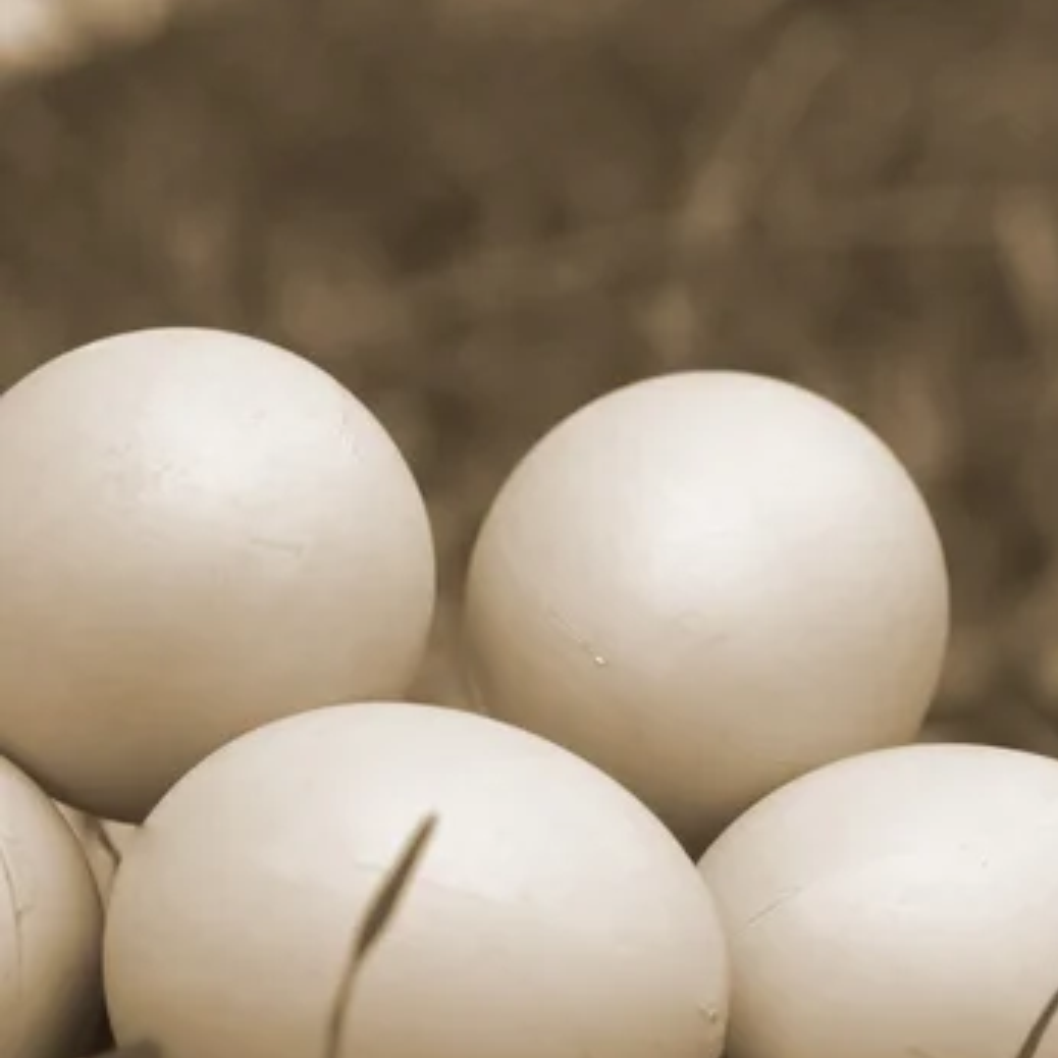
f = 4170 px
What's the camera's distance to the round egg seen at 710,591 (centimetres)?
38.8 centimetres
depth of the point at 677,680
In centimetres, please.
38.6 centimetres
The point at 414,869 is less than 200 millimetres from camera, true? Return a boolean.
false
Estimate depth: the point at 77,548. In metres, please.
0.369 metres
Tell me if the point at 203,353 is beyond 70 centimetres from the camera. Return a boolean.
false
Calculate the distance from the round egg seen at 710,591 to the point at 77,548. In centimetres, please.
5.9 centimetres
